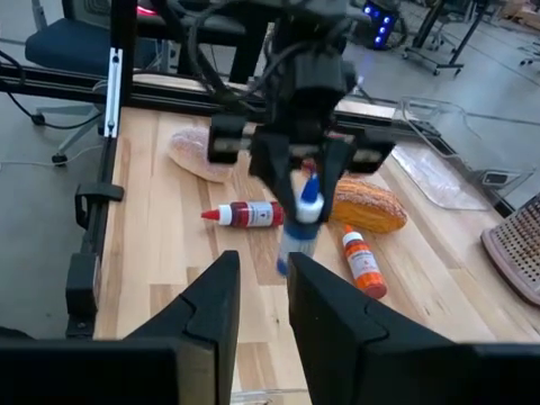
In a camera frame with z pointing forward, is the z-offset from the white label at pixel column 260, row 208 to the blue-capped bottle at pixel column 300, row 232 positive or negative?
negative
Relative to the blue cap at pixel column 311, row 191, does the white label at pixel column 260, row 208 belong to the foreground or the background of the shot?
the background
